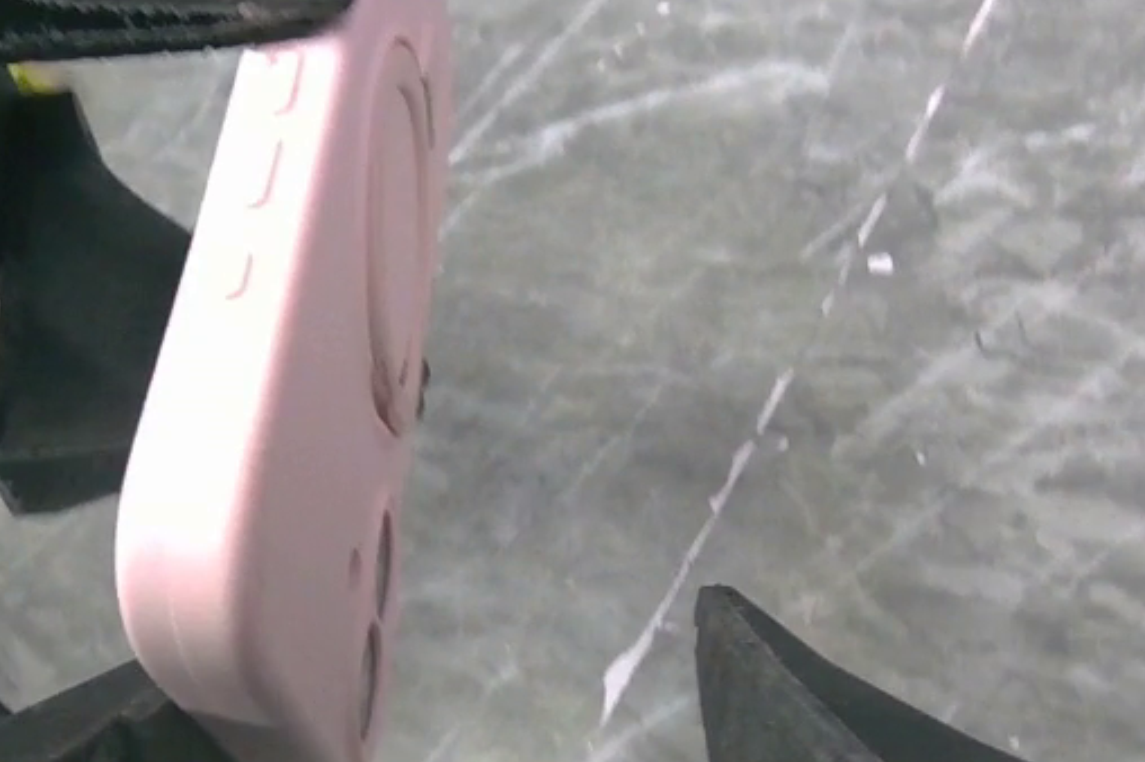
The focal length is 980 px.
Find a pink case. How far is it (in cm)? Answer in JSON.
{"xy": [258, 521], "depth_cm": 8.7}
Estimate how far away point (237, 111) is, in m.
0.105
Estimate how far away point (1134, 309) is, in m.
0.255
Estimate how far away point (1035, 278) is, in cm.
26.6
